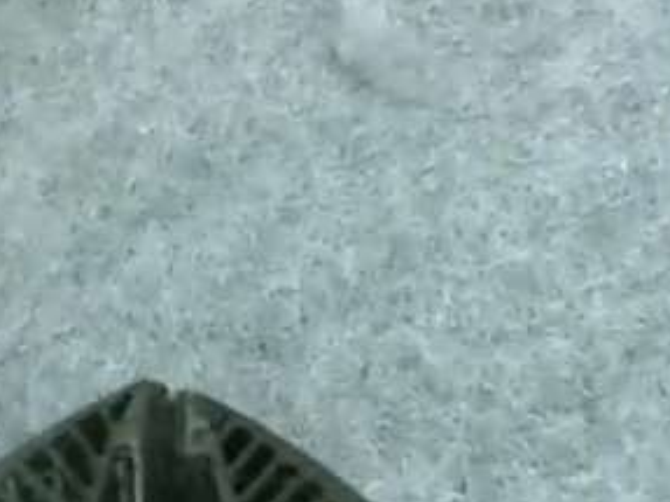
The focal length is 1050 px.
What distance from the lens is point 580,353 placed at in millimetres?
199

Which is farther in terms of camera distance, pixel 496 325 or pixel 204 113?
pixel 204 113

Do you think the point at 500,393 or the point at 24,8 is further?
the point at 24,8

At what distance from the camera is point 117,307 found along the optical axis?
0.213 meters

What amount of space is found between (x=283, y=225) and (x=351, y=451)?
0.047 meters

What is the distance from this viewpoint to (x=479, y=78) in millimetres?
216

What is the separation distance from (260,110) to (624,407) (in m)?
0.092

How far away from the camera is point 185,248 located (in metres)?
0.214

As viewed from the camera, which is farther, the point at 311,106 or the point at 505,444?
the point at 311,106

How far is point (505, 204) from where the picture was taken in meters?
0.207

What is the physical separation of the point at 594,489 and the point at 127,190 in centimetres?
10.8

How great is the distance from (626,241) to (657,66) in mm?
36

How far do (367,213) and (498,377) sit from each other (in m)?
0.040

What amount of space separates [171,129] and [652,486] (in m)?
0.116

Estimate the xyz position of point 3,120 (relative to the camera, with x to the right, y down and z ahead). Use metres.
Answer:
(-0.074, -0.029, 0.228)

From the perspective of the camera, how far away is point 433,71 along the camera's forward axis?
21.8 cm

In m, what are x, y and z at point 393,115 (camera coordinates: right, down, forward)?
(0.012, -0.028, 0.216)

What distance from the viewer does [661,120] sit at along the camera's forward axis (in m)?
0.207

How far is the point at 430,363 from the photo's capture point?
202mm

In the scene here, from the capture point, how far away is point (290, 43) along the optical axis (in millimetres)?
224

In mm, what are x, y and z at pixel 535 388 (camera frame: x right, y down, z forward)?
(37, 25, 199)
